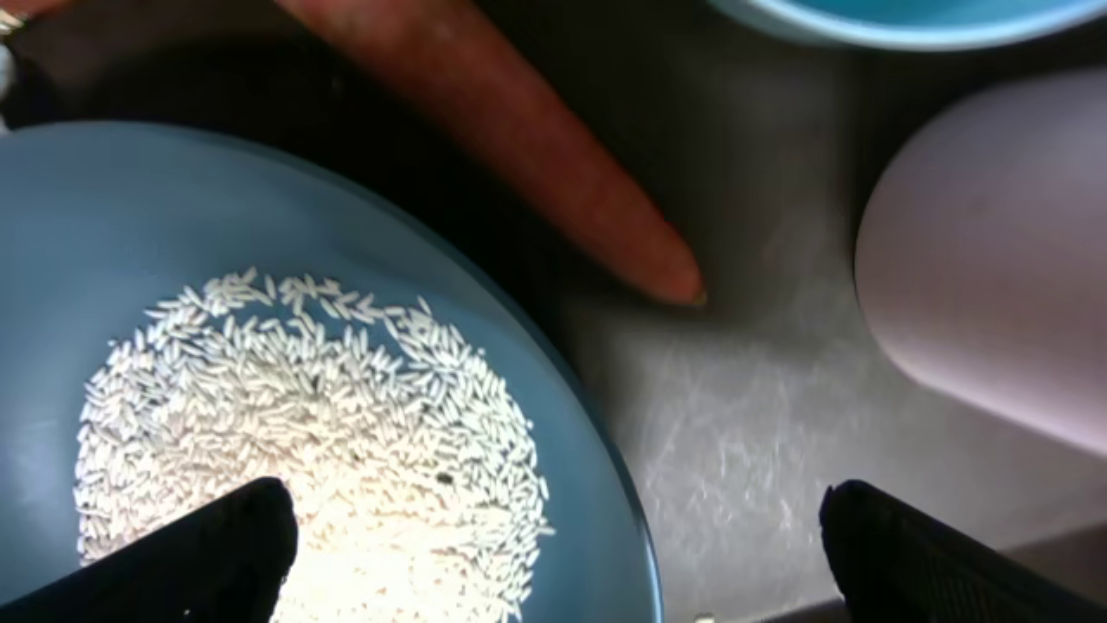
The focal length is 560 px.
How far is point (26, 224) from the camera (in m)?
0.130
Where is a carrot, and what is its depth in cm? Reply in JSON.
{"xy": [428, 44], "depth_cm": 11.6}
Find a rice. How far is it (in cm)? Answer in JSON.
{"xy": [239, 397], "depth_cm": 15.6}
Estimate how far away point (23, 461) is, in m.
0.163
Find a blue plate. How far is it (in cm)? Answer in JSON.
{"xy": [147, 208], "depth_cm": 13.2}
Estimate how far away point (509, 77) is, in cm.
11.9
